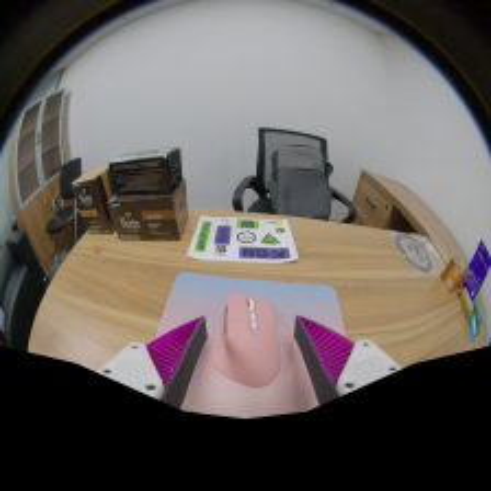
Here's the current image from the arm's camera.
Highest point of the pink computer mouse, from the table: 4.2 centimeters
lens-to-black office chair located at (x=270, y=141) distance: 98.7 centimeters
